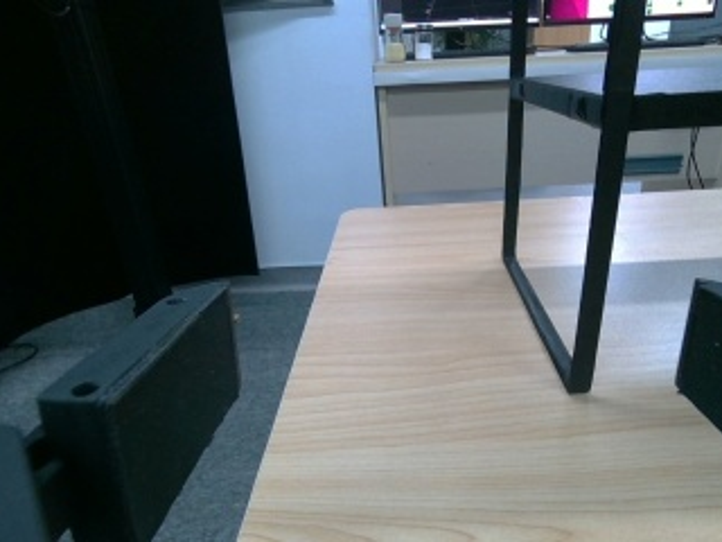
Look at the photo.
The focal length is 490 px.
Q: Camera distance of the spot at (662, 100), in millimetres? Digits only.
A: 219
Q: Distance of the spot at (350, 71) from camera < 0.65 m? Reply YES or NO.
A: NO
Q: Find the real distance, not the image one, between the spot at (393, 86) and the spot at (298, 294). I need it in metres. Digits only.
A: 0.767
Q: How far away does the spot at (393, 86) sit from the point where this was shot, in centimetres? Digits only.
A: 154.6
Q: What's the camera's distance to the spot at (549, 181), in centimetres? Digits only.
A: 162.8
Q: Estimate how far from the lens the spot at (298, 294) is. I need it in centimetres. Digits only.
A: 174.4
